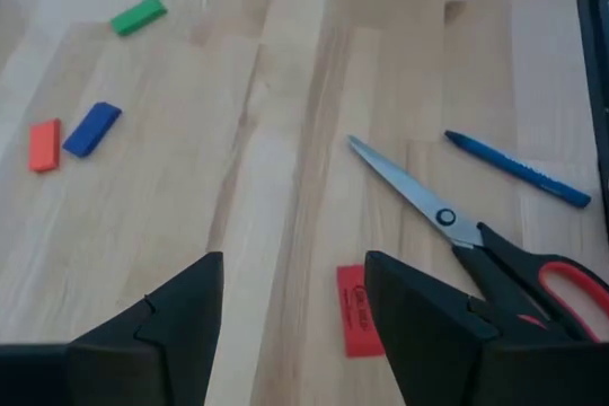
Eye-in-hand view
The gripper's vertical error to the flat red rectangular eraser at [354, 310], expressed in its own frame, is 7.1 cm down.
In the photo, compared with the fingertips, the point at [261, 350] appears lower.
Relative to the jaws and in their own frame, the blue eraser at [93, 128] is 14.2 cm left, 1.6 cm up and 18.9 cm forward.
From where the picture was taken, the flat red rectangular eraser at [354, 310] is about 20.6 cm away.
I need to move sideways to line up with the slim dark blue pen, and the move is 14.9 cm right.
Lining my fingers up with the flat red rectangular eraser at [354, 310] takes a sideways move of 4.2 cm right.
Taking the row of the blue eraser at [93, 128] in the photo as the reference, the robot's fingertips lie below it.
